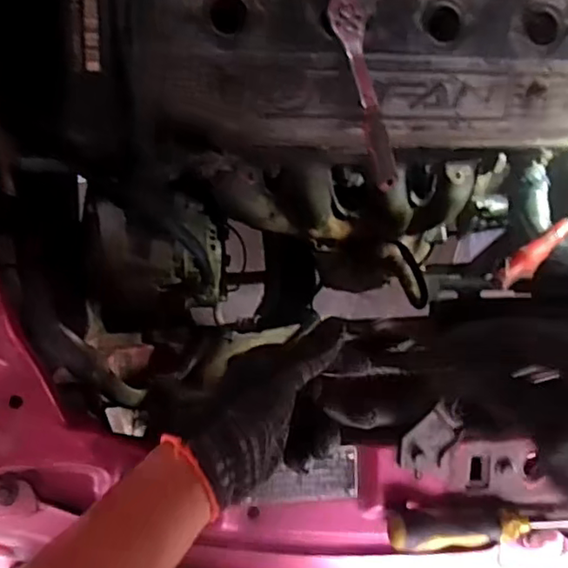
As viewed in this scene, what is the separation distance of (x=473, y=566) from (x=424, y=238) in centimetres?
35.8

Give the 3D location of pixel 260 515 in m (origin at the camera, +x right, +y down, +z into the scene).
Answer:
(-0.018, 0.182, 0.473)

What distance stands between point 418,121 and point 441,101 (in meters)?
0.024

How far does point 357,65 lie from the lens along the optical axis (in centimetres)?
46.7

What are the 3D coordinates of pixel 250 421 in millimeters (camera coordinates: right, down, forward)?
(-21, 83, 367)

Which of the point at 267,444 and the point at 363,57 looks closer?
the point at 267,444

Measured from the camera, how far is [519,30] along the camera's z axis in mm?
497

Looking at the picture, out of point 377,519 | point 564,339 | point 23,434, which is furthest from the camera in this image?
point 377,519

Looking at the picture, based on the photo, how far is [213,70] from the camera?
0.470 meters

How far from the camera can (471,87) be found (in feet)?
1.628

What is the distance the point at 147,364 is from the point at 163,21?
0.522m

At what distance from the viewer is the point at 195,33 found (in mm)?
451

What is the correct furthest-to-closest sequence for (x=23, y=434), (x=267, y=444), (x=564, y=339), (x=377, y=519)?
(x=377, y=519) > (x=23, y=434) > (x=267, y=444) > (x=564, y=339)

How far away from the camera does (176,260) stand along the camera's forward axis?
0.601 meters

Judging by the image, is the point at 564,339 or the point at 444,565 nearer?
the point at 564,339

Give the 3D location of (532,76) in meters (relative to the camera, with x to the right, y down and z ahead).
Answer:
(0.206, -0.171, 0.498)

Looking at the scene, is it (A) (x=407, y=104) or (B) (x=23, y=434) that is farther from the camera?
(A) (x=407, y=104)

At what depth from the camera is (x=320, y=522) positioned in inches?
19.01

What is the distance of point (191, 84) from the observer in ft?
1.565

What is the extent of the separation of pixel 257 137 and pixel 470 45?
0.616ft

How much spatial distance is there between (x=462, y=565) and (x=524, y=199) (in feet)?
1.097

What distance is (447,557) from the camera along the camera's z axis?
0.496m

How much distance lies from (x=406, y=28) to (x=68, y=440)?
0.405 m
